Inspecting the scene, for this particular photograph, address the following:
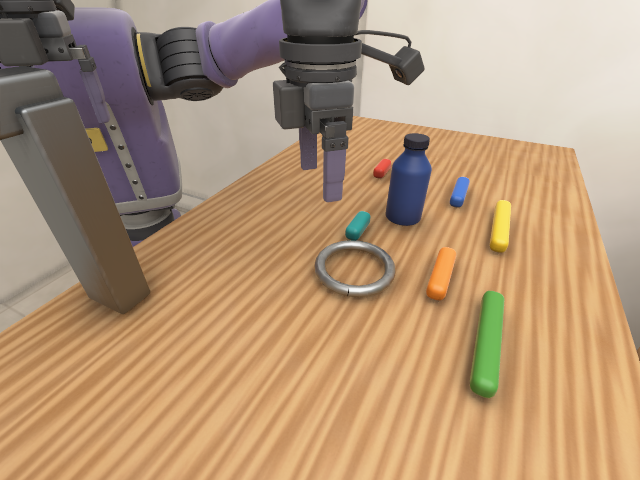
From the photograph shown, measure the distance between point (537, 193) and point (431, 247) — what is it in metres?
0.28

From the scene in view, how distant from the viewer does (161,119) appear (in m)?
0.64

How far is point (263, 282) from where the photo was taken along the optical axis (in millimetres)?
417

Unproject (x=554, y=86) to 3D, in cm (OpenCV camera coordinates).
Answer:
(65.4, -42.8, 94.4)

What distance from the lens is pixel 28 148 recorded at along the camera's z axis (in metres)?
0.27

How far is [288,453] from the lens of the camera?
0.26 meters

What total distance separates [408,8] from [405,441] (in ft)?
3.71

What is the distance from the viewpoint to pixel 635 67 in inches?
33.57

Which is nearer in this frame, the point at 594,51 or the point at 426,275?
the point at 426,275

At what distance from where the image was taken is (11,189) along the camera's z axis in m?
1.35

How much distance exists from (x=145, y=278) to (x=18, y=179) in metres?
1.43

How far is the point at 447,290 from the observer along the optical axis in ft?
1.34

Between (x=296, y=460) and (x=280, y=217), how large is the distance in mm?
348

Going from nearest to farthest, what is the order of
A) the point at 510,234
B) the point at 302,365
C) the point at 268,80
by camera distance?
the point at 302,365 < the point at 510,234 < the point at 268,80

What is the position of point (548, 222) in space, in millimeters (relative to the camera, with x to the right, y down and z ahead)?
(359, -28, 532)

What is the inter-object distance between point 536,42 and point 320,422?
1.10 metres

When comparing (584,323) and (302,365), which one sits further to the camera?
(584,323)

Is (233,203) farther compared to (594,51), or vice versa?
(594,51)

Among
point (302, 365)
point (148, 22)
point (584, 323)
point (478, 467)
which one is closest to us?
point (478, 467)

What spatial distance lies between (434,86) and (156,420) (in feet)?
3.73

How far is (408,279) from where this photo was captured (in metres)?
0.42

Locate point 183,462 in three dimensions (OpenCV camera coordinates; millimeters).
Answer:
(-104, 169, 257)

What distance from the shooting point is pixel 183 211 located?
79.85 inches
